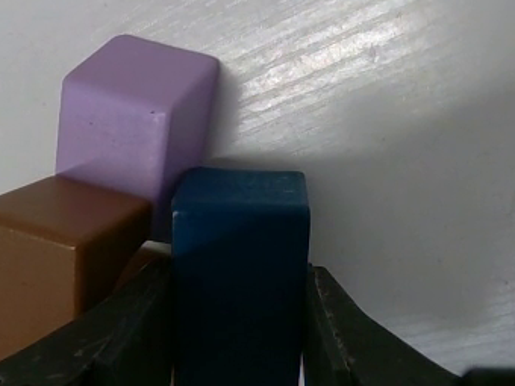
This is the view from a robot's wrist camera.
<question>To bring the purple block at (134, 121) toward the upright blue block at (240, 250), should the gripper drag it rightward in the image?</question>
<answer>yes</answer>
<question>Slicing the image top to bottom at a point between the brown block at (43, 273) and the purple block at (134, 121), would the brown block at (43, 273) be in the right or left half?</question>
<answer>left</answer>
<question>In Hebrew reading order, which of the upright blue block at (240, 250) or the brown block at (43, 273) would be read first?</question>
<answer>the upright blue block</answer>
